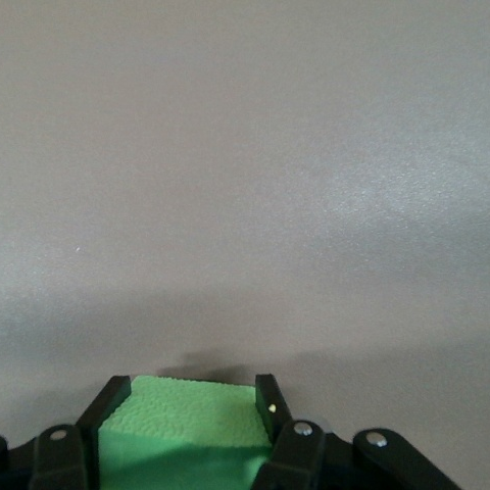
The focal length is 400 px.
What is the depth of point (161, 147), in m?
0.19
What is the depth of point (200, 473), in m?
0.12
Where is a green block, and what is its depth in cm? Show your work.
Pixel: (179, 434)
Edge pixels: (99, 432), (264, 432)
Size in the image = 264 - 99 = 165 px
Actual size: about 5.3 cm
Depth = focal length * actual size / size in the image = 400 * 5.3 / 165 = 12.8 cm
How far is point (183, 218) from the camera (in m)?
0.19
